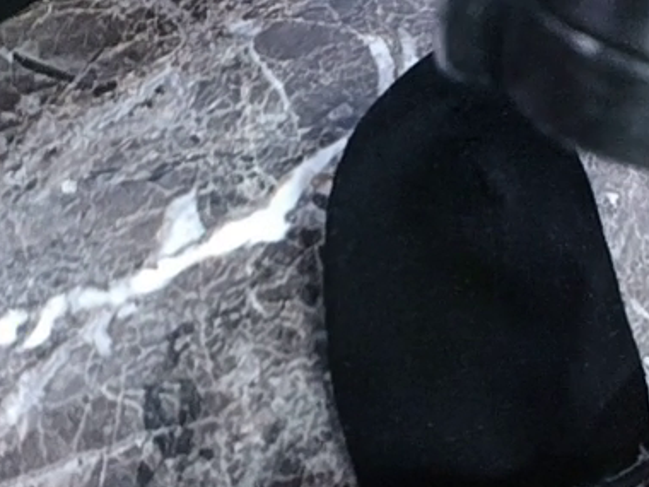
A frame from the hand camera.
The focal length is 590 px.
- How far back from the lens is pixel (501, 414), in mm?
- 111 mm.
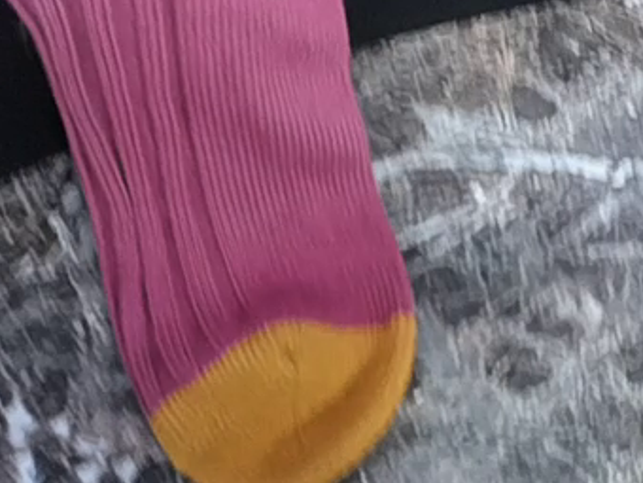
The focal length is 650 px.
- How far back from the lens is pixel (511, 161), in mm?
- 188 mm.
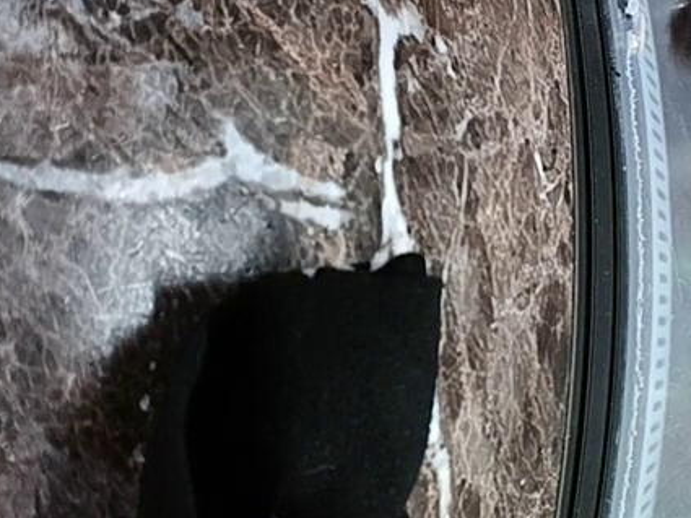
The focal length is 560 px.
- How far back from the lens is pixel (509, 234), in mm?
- 156 mm.
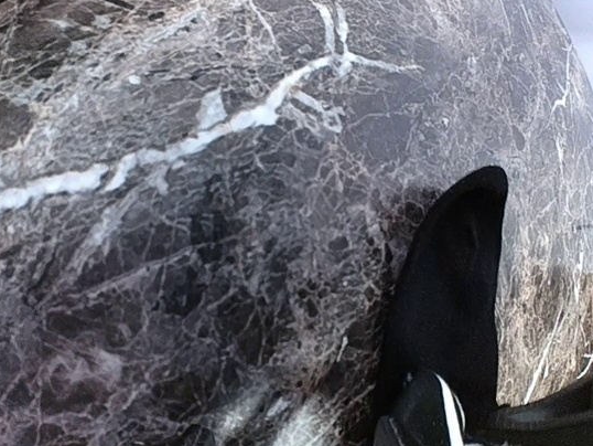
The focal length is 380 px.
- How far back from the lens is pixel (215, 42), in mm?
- 107 mm.
